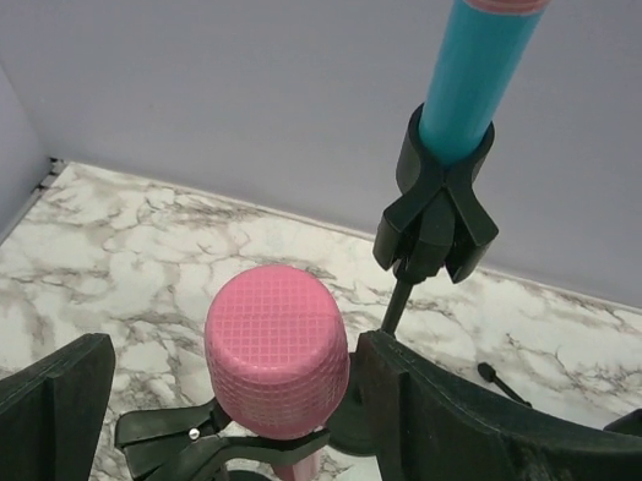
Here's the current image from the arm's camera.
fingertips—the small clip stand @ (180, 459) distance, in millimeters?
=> Around 60 mm
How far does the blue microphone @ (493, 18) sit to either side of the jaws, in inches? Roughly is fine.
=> Right 4 in
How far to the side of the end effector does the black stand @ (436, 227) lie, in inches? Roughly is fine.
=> Right 4 in
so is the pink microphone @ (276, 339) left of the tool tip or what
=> No
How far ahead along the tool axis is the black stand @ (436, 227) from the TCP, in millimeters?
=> Around 86 mm
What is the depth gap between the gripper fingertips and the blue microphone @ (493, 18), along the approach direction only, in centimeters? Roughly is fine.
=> Around 11 cm
